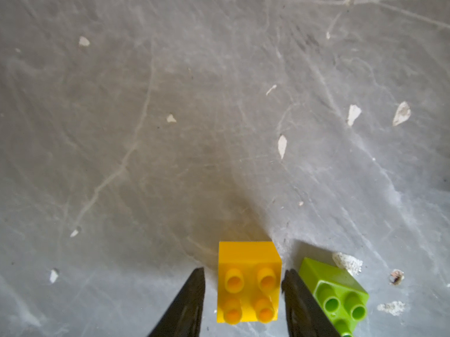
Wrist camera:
- Which way, right or left, should the green brick at (335,291) be shifted to be centred horizontally in the image?
- Left
- Based on this camera view, which vertical direction (up or down) moves the gripper toward the green brick at (335,291)?
- Down
- From the green brick at (335,291), in which camera directions and by how much does the loose yellow brick at (248,281) lie? Left/right, up/down, forward/back please.
- Left: 4.6 centimetres, then up: 1.0 centimetres, then back: 1.0 centimetres
